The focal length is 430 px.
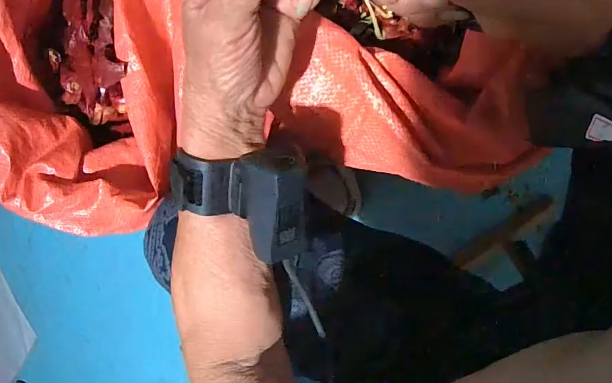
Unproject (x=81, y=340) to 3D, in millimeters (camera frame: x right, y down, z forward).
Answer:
(-260, 162, 406)

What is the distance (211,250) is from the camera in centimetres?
26.6

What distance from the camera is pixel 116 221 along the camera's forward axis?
1.218 feet

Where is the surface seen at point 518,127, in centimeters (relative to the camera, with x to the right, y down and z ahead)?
(12.6, -3.8, 23.0)

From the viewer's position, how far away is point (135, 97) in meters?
0.350

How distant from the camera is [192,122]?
0.232 meters

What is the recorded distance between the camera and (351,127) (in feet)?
0.965

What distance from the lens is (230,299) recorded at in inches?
10.77

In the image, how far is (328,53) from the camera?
0.281 meters

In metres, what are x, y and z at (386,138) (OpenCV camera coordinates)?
(0.053, -0.035, 0.276)

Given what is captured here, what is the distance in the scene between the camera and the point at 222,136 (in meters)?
0.235

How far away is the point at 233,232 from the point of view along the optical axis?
0.877 feet
